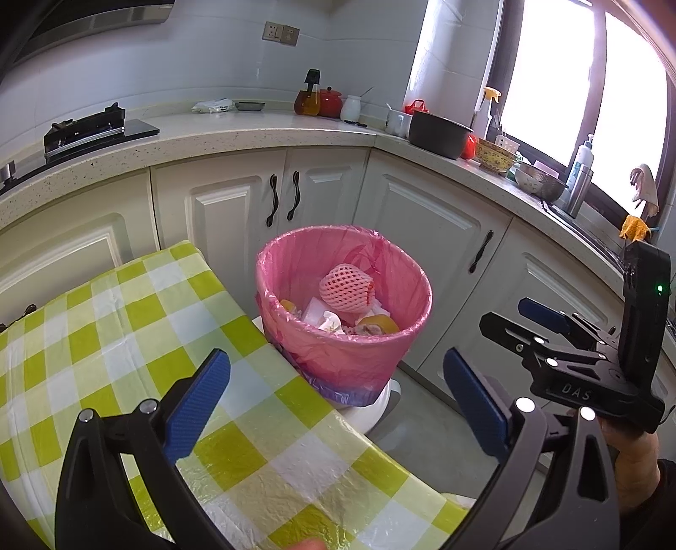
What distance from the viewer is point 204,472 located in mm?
171

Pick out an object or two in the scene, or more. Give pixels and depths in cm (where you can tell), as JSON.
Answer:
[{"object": "pink bag", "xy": [296, 254], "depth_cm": 41.7}, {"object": "pink foam fruit net", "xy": [344, 288]}, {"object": "table", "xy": [127, 322], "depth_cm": 27.0}]

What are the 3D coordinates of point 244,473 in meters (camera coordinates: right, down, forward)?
(-0.087, 0.183, 0.184)

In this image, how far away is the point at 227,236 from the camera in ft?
1.742

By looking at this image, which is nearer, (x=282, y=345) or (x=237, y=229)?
(x=282, y=345)

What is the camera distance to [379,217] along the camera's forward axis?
0.784 m

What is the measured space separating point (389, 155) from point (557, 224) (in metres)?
0.484

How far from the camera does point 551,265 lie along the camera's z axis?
469 millimetres

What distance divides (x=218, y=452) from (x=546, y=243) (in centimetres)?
70.9

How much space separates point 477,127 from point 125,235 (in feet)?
4.169

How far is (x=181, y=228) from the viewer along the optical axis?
43.1cm

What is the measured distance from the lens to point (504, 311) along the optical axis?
600 millimetres

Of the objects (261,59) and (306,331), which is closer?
(306,331)

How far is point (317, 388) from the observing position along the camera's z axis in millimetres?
297

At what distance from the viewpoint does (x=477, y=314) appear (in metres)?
0.666

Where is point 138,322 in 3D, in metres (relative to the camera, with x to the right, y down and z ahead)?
(-0.269, 0.059, 0.277)

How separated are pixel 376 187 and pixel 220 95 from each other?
706 millimetres
